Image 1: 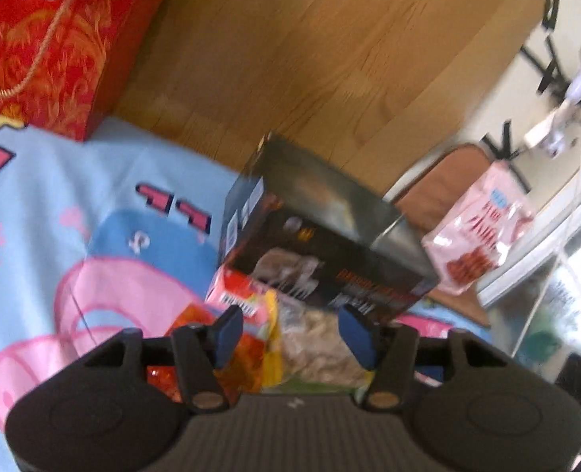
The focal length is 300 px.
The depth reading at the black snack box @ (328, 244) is 21.4 centimetres.
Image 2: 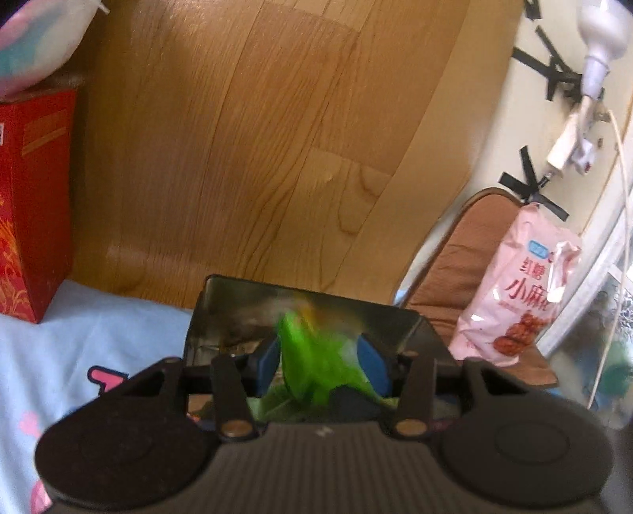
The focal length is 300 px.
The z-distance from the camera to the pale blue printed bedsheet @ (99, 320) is 21.2 centimetres.
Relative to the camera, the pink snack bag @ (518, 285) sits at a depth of 30.7 centimetres.
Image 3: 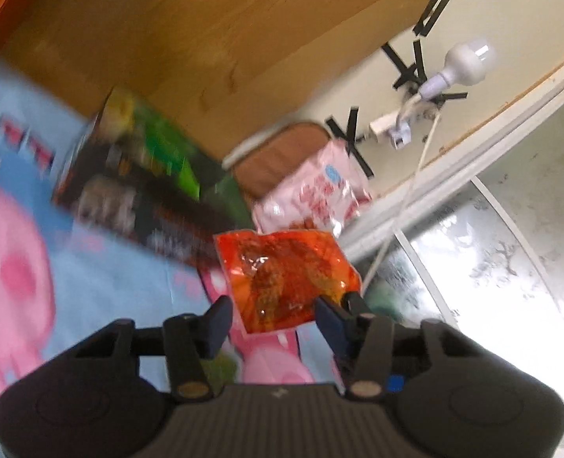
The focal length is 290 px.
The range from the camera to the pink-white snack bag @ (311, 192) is 49.2 centimetres.
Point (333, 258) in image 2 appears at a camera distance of 34.8 centimetres.
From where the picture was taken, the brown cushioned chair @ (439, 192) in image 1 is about 44.8 centimetres away.
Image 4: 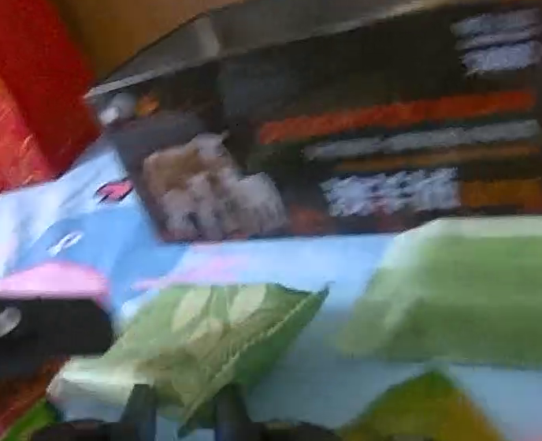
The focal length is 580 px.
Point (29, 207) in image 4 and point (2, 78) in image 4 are 10.6 centimetres apart.
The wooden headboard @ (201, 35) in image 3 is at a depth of 30.8 centimetres.
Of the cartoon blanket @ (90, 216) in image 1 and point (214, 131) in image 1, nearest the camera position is the cartoon blanket @ (90, 216) in image 1.
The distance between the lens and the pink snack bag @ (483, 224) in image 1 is 39.2 centimetres.
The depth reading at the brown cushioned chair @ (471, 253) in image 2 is 36.3 centimetres.
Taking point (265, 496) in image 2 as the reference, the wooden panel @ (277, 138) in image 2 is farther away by 20.3 centimetres.
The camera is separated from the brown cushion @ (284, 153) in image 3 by 50.9 centimetres.
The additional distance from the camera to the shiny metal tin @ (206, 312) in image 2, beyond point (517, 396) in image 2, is 12.2 centimetres.
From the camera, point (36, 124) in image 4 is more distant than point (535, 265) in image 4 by 28.0 centimetres.
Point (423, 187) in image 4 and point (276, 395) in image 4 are 9.8 centimetres apart.
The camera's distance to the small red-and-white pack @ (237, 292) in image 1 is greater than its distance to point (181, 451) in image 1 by 15.7 centimetres.
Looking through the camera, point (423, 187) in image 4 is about 21.8 centimetres away.
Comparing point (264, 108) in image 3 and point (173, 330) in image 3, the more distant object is point (264, 108) in image 3.
